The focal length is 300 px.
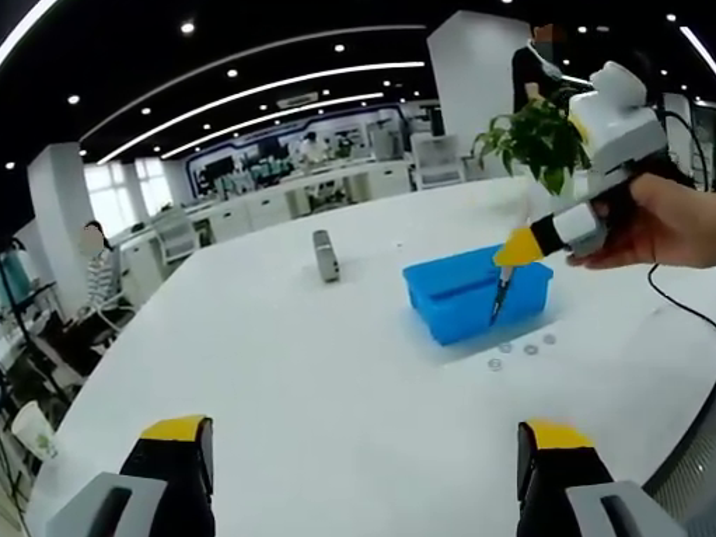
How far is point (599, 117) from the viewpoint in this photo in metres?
0.134

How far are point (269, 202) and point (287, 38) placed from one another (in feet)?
7.118

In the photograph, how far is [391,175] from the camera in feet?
9.045

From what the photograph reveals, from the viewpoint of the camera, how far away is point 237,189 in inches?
193.50

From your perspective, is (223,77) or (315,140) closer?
(223,77)

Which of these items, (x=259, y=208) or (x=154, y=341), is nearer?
(x=154, y=341)

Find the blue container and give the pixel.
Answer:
(471, 290)

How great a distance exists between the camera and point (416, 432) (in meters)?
0.219

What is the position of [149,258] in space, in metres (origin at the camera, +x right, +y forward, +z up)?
(-2.186, 2.538, 0.125)

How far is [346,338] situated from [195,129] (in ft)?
19.042

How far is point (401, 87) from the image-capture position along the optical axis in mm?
4667

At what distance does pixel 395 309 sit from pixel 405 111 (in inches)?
210.79

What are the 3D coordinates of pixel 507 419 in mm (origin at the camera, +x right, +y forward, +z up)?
(127, 204, -128)

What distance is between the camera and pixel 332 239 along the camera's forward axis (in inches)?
30.89

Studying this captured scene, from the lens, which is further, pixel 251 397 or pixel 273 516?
pixel 251 397

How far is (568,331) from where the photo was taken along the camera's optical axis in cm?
27.5

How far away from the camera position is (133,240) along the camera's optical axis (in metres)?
2.572

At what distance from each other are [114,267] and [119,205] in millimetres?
4057

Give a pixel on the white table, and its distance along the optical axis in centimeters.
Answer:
(325,405), 26.9 centimeters
